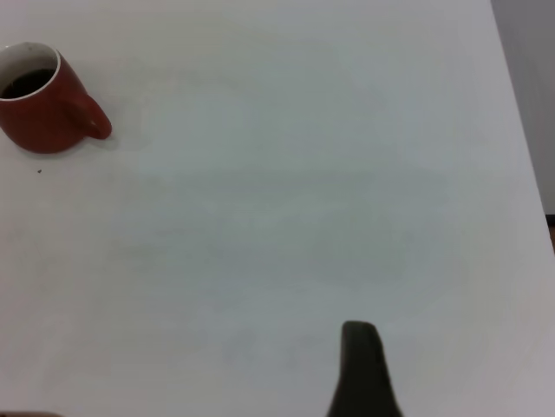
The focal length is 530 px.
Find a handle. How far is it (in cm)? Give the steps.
Location: (85, 110)
Opposite edges: (71, 93), (105, 138)
Size in the image = sqrt((105 - 71)^2 + (138 - 93)^2) = 56 px
True size ≈ 5.8 cm
Distance from the camera = focal length * true size / size in the image = 530 * 5.8 / 56 = 54.9 cm
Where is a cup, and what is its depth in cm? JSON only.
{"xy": [55, 113], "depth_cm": 53.5}
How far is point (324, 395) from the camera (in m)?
0.453
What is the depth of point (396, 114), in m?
0.601
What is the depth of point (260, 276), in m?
0.507
